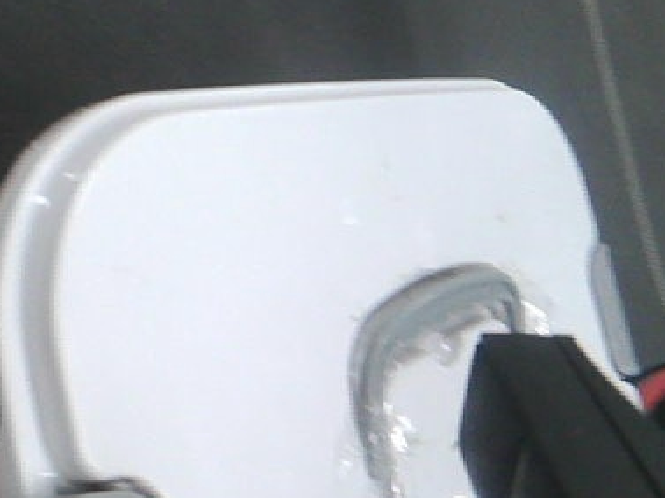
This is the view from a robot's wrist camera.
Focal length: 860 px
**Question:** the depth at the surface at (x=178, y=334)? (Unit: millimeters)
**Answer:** 209

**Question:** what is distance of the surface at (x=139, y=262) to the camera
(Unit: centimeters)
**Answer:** 20.2

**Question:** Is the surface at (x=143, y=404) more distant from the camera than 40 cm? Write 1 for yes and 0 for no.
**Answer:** 0

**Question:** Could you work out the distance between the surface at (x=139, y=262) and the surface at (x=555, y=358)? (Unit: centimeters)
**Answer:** 11.9

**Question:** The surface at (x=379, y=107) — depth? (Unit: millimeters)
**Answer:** 280

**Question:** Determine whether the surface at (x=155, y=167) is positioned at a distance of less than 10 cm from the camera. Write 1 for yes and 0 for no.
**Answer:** 0

